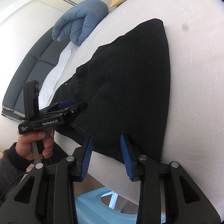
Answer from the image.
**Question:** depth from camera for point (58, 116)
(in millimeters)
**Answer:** 157 millimeters

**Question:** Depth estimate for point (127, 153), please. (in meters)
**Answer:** 0.081 meters

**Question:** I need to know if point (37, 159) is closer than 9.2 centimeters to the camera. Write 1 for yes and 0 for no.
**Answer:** 0

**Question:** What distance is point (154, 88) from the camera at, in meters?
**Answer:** 0.104 meters

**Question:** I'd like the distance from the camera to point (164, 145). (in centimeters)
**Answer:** 8.7 centimeters

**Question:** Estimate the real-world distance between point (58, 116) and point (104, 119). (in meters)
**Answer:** 0.076 meters

